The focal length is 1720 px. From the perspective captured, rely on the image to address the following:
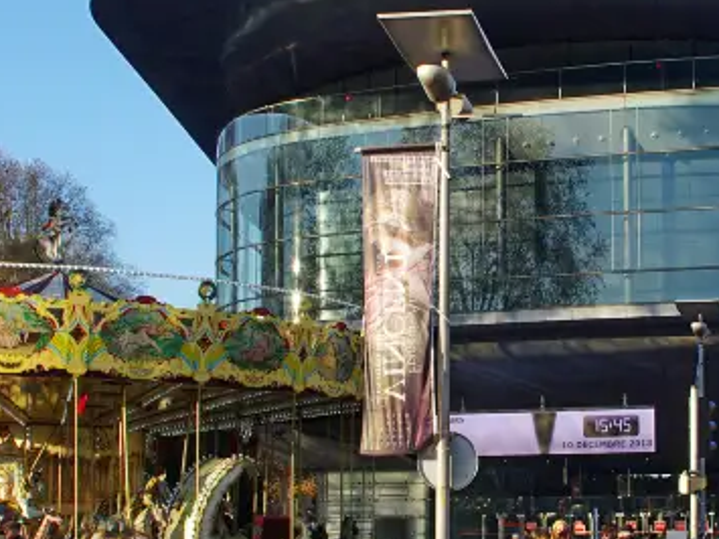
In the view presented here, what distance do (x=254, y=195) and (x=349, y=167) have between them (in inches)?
152

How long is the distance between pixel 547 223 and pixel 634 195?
8.64 ft

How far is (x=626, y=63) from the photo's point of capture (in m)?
48.6

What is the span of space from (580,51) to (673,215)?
6.42 meters

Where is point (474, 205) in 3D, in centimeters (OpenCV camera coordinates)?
(333, -184, 4937)

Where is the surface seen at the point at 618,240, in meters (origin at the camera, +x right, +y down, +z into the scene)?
(7.23, -0.82, 47.51)

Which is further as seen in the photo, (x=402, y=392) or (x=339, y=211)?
(x=339, y=211)

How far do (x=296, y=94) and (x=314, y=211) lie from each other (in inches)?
202

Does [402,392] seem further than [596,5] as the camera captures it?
No

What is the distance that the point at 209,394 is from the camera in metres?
30.9

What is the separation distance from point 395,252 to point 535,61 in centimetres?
3167

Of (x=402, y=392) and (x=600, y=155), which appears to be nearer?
(x=402, y=392)

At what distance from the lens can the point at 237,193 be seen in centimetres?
5472

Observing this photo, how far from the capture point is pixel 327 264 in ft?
169

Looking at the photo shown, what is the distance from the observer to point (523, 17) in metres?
49.6

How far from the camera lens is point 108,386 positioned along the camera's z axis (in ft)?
99.3

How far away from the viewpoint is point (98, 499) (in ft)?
109

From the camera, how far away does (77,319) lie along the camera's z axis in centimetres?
2655

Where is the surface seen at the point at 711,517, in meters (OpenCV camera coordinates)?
(11.33, 7.99, 54.70)

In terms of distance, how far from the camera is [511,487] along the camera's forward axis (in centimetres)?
5479

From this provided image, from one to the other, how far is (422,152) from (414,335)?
2.19 meters
